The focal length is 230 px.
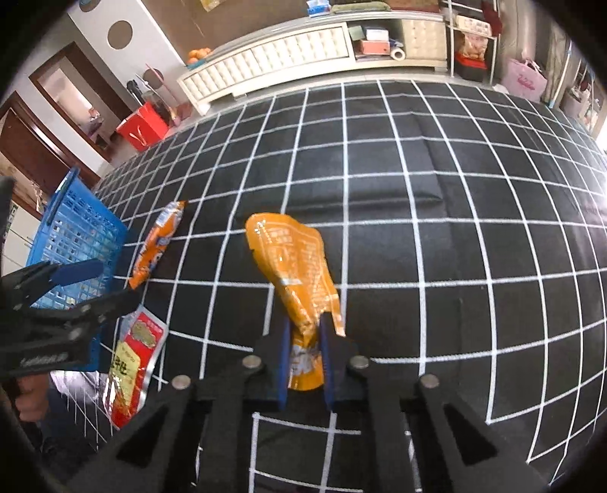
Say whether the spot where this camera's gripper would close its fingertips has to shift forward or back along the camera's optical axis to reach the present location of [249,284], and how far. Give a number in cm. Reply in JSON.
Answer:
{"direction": "forward", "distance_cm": 4.3}

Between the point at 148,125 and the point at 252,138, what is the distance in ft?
6.011

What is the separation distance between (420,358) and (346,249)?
3.47 inches

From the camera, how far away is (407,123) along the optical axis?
195mm

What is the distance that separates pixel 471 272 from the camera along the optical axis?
0.126 metres

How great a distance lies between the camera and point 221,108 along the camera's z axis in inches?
51.31

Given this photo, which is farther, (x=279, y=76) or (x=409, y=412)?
(x=279, y=76)

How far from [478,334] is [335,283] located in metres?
0.104

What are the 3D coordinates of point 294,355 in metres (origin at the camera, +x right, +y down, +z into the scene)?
(-0.005, 0.049, 0.111)

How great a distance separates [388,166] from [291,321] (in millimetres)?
151

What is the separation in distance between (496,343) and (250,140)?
1.022 feet

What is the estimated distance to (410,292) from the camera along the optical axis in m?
0.136

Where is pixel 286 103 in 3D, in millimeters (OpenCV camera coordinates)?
(-25, -215, 271)

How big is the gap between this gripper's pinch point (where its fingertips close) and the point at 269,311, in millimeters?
39

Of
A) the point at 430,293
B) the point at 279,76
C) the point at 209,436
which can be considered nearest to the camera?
the point at 209,436

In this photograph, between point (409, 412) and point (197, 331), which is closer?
point (409, 412)

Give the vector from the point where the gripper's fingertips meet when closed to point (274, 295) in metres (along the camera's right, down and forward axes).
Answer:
(-0.023, -0.010, 0.034)

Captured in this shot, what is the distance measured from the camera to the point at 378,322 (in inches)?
5.30

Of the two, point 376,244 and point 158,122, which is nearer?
point 376,244

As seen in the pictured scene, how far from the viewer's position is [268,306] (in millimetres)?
160

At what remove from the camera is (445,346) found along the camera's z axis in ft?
0.378

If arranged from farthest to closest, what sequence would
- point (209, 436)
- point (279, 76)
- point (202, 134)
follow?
point (279, 76), point (202, 134), point (209, 436)

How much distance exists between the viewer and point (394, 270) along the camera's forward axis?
0.144 meters

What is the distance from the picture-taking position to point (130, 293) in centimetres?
16.5

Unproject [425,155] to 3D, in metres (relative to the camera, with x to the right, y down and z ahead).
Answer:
(0.108, -0.091, 0.173)

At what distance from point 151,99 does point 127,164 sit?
1.622m

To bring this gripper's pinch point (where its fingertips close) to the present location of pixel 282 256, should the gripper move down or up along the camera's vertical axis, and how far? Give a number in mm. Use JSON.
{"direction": "up", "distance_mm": 37}
